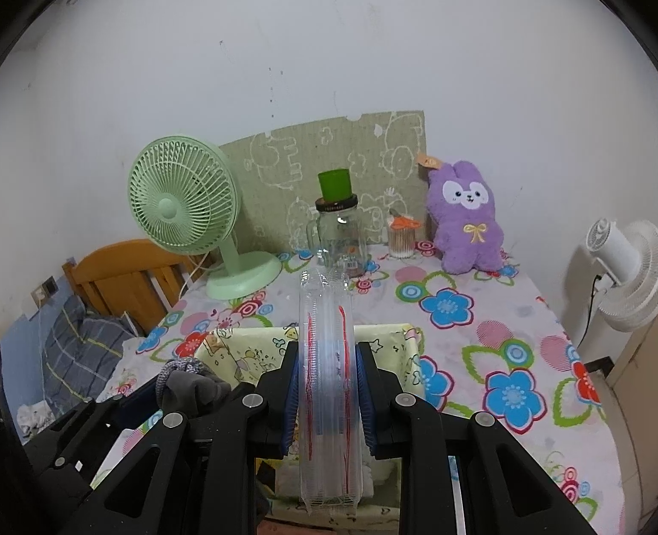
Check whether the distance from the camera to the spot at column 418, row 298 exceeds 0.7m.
no
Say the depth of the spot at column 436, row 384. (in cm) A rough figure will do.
25cm
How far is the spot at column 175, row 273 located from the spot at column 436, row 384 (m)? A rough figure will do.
0.73m
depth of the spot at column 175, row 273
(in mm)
686mm
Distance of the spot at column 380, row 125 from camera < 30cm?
no
